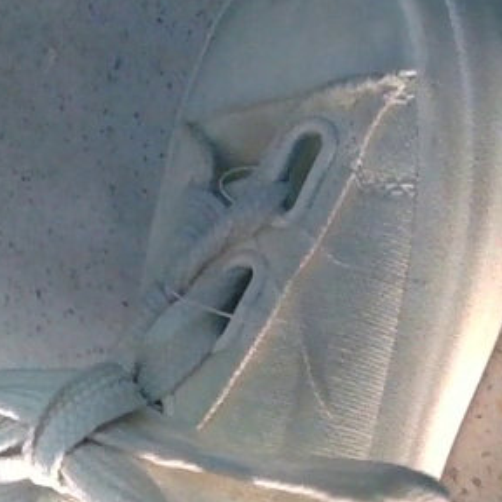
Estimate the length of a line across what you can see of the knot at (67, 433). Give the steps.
Physical size ≈ 2.7 cm
Opposite edges: (29, 475), (126, 372)
Size in pixels = √((126 - 29)² + (475 - 372)²) = 141 px
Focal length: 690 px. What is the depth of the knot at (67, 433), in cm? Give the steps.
Distance from the camera = focal length × physical size / size in pixels = 690 × 2.7 / 141 = 13.2 cm
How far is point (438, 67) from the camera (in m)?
0.136
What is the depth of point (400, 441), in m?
0.141
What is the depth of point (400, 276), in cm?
13.6
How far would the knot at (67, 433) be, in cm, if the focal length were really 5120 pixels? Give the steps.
Distance from the camera = focal length × physical size / size in pixels = 5120 × 2.7 / 141 = 98.0 cm
